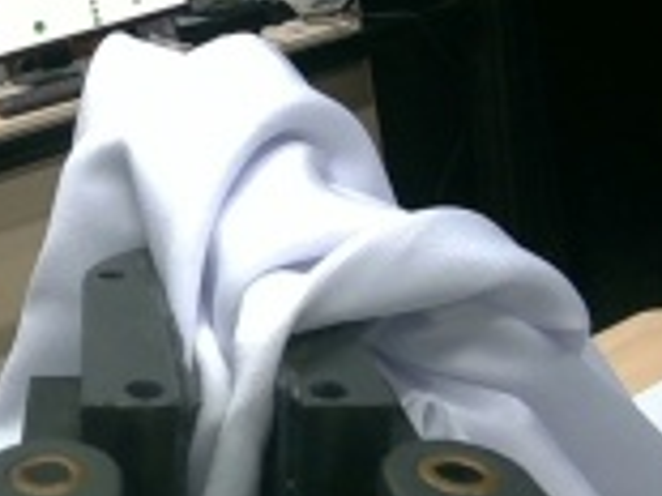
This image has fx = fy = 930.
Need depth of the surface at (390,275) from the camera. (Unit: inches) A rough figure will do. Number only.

4

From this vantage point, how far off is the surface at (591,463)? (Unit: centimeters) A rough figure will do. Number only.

12

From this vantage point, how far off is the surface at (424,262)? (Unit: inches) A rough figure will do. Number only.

4

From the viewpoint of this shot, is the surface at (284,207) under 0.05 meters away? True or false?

false

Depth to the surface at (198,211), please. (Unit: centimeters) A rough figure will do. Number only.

11

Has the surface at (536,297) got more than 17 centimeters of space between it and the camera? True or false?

false

